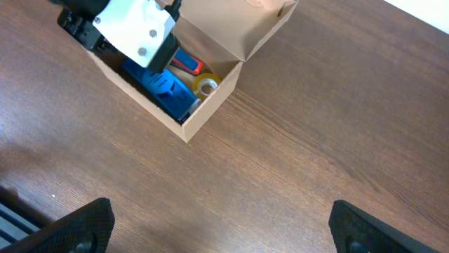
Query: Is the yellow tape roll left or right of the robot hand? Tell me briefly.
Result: Left, I think.
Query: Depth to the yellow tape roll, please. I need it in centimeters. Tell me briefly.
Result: Maybe 41.7 centimeters.
